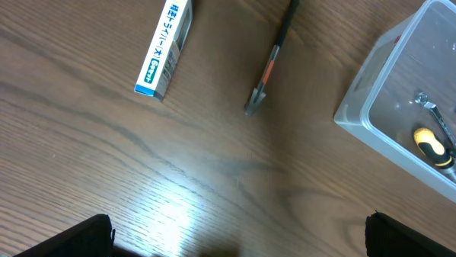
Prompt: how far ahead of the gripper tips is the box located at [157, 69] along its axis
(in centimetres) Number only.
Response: 20.6

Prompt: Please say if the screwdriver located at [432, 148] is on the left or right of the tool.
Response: right

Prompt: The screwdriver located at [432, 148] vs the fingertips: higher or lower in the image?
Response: higher

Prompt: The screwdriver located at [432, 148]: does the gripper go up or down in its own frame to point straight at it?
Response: down

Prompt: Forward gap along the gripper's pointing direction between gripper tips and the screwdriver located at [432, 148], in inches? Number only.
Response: 10.5

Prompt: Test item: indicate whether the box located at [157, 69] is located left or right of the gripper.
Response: left

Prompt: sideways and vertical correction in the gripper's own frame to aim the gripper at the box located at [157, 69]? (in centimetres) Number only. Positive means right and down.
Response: -9.6, -2.1

